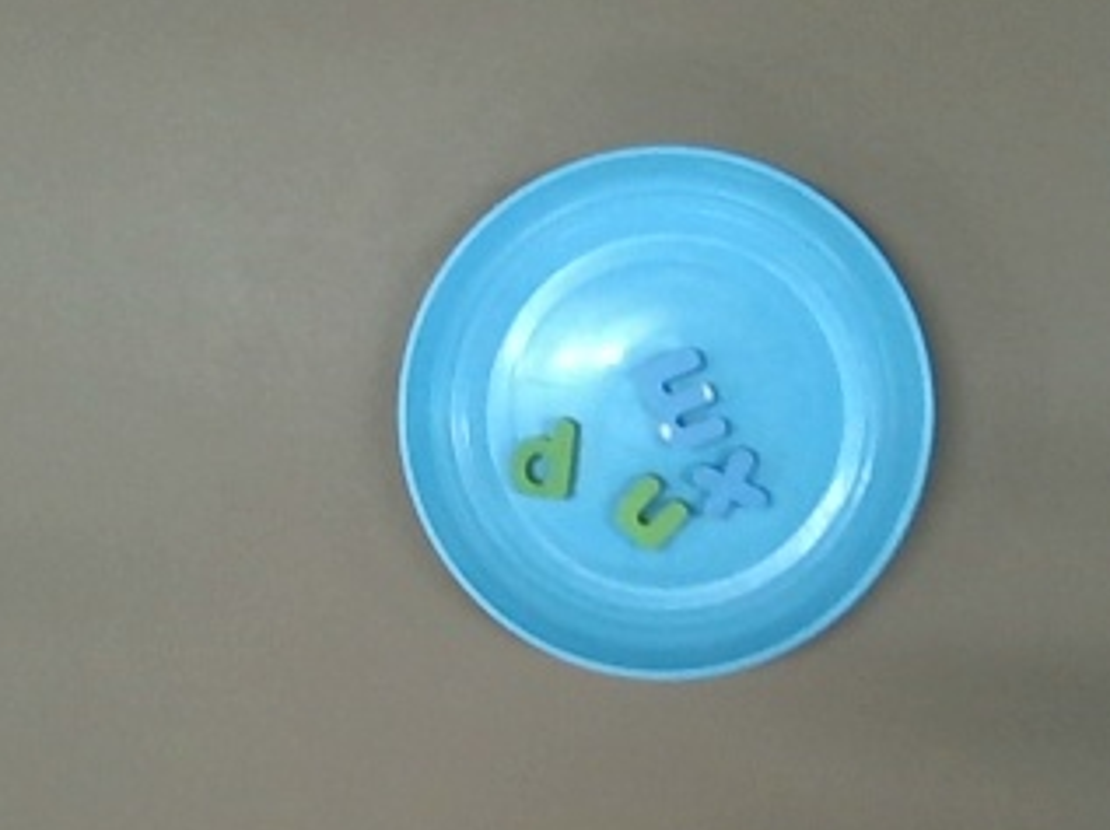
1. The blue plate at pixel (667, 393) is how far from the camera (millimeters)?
525 mm.
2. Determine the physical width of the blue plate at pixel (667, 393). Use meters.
0.200 m.
